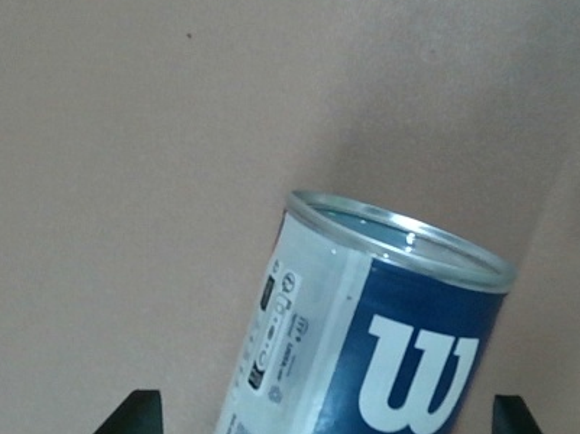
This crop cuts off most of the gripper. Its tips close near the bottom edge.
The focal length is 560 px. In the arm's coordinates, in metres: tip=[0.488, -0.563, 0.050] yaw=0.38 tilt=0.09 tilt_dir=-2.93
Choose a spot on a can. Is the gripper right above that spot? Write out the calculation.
Can: pixel (376, 310)
Going straight down, the gripper lands at: (327, 427)
Gap right in the image ~ 0.016 m
Gap up in the image ~ 0.039 m
Image right, in the arm's axes = (cos(yaw), sin(yaw)) = (cos(0.38), sin(0.38)) = (0.929, 0.371)
Image up, in the arm's axes = (-sin(yaw), cos(yaw)) = (-0.371, 0.929)
Move = gap right * image right + gap up * image up = 0.016 * (0.929, 0.371) + 0.039 * (-0.371, 0.929) = (0.000, 0.042) m
Goal = tip + move = (0.488, -0.563) + (0.000, 0.042) = (0.488, -0.521) m
Distance to move = sqrt(0.000**2 + 0.042**2) = 0.042 m
Lined up (within 0.02 m)? 0.042 >= 0.02, so no
